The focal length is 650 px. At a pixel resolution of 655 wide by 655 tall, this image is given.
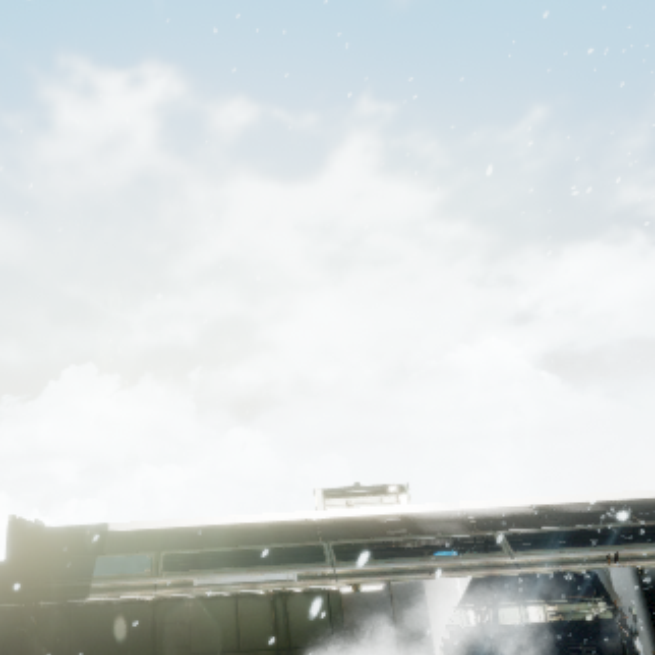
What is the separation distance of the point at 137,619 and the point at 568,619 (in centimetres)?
1460

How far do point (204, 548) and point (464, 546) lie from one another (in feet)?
27.3

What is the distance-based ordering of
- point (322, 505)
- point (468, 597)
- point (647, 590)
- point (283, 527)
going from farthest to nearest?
1. point (468, 597)
2. point (322, 505)
3. point (283, 527)
4. point (647, 590)

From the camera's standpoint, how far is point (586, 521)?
1595 centimetres

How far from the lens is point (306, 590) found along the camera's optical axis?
40.4ft

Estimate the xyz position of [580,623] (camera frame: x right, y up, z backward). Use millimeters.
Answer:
(7438, -9356, -21164)

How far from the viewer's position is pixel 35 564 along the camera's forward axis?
41.4ft

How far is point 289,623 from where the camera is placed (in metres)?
12.0

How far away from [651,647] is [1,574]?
12.6m

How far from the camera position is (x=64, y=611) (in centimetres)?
1145

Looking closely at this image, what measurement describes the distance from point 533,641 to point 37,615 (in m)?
15.3

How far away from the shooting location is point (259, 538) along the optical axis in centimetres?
1480

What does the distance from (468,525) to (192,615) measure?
6.92 metres

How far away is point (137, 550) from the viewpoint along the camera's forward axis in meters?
14.1

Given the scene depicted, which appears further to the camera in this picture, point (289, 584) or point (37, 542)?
point (37, 542)

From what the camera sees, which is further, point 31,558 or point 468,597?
point 468,597

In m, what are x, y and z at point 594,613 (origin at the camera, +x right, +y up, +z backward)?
(7.89, -9.08, -21.36)

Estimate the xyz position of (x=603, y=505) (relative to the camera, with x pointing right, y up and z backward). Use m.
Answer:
(6.26, -4.46, -16.71)

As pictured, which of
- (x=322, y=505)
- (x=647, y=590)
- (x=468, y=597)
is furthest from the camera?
(x=468, y=597)

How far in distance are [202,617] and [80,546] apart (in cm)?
417

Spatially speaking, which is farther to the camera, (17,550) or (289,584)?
(17,550)

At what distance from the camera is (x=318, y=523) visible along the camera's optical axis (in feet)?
50.8

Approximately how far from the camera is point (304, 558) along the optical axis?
18.8 meters
